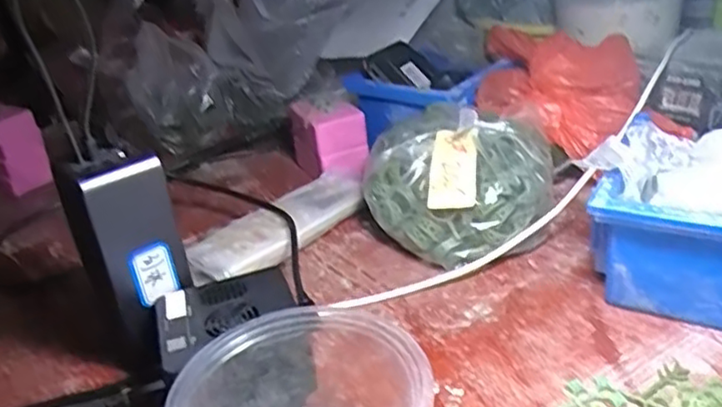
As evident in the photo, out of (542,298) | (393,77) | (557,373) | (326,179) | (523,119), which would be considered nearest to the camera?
(557,373)

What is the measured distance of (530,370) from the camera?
37.3cm

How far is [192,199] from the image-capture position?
1.978 ft

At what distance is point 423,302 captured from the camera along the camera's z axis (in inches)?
17.19

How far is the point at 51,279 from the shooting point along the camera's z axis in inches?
20.23

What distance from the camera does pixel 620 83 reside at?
0.530m

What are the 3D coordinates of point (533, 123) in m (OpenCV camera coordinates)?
(0.131, -0.061, 0.508)

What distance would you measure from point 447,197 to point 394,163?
5.1cm

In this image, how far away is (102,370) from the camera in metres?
0.419

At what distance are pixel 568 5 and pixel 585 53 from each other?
5.03 inches

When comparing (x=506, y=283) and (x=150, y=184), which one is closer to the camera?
(x=150, y=184)

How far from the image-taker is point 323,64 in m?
0.767

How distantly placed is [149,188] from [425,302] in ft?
0.617

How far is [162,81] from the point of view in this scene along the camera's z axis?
0.696 metres

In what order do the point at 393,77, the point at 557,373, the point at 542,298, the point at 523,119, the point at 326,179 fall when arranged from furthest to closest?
the point at 393,77
the point at 326,179
the point at 523,119
the point at 542,298
the point at 557,373

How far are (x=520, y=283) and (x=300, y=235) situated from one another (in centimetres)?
16.3

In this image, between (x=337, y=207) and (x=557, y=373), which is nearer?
(x=557, y=373)

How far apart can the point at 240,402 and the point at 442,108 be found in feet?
0.983

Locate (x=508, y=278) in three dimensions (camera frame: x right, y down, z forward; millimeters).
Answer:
(100, 51, 452)

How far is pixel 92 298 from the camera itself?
0.503 meters

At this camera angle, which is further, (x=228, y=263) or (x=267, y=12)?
(x=267, y=12)

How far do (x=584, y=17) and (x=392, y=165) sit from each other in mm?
265

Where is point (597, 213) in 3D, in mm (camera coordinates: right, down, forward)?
(132, 5, 372)
